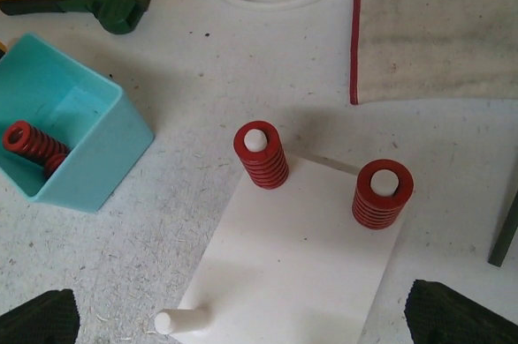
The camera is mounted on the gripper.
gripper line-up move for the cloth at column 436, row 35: right 6.1 inches and up 2.2 inches
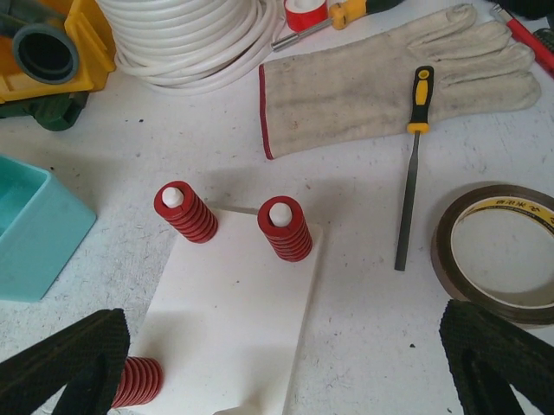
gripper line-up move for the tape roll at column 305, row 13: right 1.0 inches and up 3.8 inches
